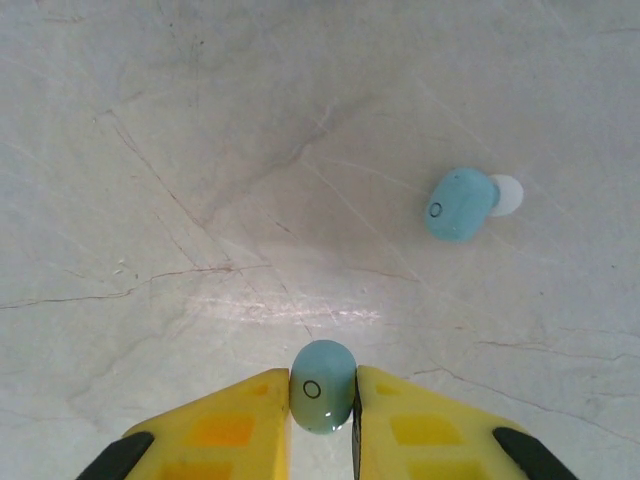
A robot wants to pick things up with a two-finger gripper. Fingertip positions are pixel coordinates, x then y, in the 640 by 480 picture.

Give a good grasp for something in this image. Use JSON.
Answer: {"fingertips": [[441, 266], [494, 131]]}

